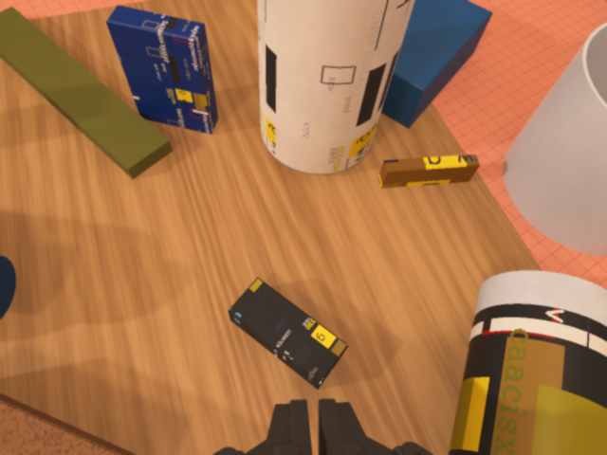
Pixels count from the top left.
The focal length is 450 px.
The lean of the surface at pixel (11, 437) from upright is 90 degrees.
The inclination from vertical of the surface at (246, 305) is 90 degrees.
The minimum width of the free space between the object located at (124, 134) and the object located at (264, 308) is 94 mm.
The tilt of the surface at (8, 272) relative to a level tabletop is 90 degrees.
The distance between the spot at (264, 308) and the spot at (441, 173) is 124 mm.
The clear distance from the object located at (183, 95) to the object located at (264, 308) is 100 mm.
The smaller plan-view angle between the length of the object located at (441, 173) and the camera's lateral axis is 7 degrees.
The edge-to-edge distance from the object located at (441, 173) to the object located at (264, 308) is 88 mm.
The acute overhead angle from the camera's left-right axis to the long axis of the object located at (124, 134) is 42 degrees.
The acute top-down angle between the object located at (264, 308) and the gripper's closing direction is 39 degrees.
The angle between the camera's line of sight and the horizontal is 61 degrees.
